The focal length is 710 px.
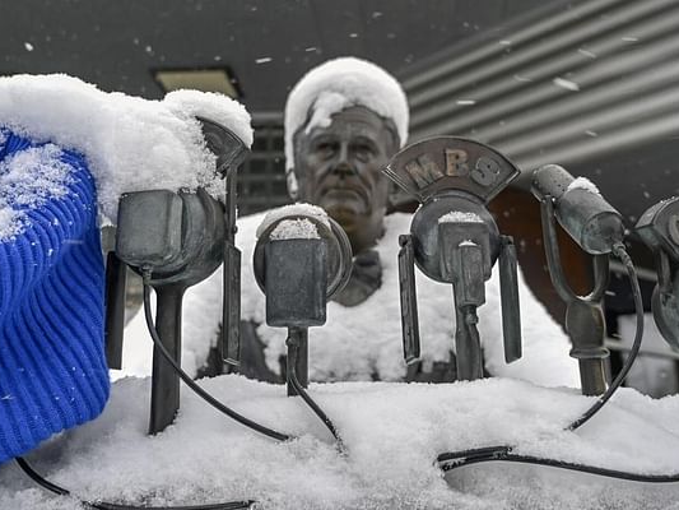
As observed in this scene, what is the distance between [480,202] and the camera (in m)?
0.73

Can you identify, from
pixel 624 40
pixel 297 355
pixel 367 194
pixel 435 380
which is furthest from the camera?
pixel 624 40

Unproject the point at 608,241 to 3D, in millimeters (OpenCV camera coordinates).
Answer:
(256, -13, 684)

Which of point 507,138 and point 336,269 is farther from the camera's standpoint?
point 507,138

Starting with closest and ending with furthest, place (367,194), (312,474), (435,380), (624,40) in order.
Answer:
(312,474), (435,380), (367,194), (624,40)

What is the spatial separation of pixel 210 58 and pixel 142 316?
7.63 ft

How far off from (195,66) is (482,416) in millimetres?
3182

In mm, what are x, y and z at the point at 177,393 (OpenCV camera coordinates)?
(-146, 125, 641)

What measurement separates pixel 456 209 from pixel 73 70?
322 cm

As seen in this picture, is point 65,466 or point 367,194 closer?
point 65,466

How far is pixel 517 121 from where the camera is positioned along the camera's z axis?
11.3 ft

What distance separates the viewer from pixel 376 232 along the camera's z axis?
5.38 feet

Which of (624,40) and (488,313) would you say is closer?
(488,313)

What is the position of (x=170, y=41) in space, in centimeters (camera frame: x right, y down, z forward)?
(-78, -98, 328)

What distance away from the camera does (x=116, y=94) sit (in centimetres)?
67

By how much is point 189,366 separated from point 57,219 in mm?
773

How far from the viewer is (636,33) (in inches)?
124

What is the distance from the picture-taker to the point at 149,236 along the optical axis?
2.02 ft

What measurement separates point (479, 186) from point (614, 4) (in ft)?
9.45

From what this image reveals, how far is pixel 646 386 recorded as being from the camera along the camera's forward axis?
5041mm

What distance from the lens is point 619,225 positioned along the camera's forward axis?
0.69 m

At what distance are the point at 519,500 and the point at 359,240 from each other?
42.8 inches

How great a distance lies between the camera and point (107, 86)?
3635 mm
